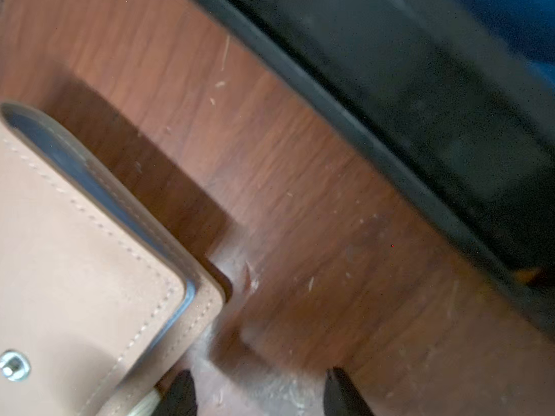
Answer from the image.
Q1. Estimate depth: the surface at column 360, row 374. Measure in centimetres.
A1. 10.1 centimetres

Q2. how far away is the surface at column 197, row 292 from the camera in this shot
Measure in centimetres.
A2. 9.7 centimetres

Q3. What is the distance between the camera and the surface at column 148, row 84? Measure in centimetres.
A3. 9.5 centimetres

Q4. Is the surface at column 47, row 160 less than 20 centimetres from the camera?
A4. yep

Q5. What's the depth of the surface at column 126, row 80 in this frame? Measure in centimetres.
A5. 9.6 centimetres

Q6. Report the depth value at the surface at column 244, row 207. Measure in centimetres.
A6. 9.7 centimetres

